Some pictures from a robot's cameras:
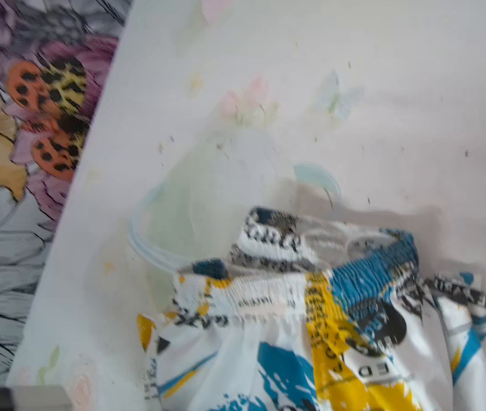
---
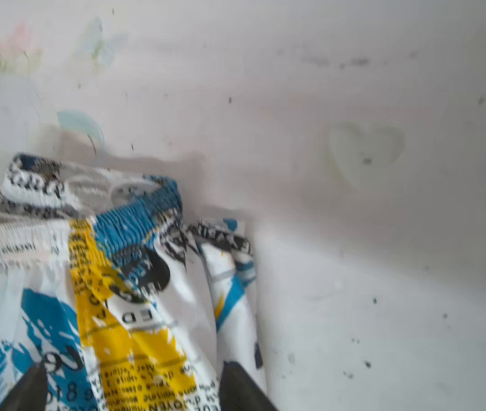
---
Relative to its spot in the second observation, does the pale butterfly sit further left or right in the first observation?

right

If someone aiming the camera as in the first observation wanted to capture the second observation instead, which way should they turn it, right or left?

right

